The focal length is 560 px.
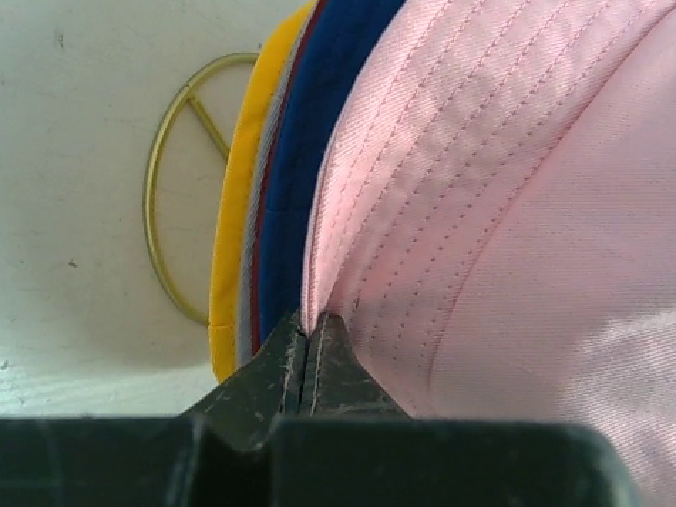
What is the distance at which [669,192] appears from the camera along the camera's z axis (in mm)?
161

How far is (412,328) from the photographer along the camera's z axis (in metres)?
0.164

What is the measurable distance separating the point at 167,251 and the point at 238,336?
0.119m

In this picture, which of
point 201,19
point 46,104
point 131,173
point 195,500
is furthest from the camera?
point 201,19

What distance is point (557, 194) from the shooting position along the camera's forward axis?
16.4cm

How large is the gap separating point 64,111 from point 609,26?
18.5 cm

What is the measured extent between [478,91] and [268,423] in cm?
11.6

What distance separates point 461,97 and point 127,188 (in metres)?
0.144

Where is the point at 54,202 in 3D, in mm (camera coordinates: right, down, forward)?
(-104, -19, 205)

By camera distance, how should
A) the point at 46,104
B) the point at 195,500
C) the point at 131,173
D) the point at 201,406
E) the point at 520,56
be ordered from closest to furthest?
the point at 195,500, the point at 201,406, the point at 520,56, the point at 46,104, the point at 131,173

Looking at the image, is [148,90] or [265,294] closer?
[265,294]

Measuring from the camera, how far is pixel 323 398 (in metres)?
0.087

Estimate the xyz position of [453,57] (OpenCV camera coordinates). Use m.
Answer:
(0.031, -0.052, 0.150)

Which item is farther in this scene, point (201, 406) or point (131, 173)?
point (131, 173)

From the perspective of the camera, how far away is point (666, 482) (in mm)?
156

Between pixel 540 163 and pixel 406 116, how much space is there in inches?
1.80

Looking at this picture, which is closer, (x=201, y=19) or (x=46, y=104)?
(x=46, y=104)

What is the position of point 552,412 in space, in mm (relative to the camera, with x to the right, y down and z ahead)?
(61, 45, 157)

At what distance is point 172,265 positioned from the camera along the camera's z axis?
0.848 feet

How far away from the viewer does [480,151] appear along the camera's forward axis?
0.161m

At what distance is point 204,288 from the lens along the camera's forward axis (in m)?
0.278

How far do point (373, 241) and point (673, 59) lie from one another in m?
0.104

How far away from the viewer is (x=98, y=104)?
21.4 cm
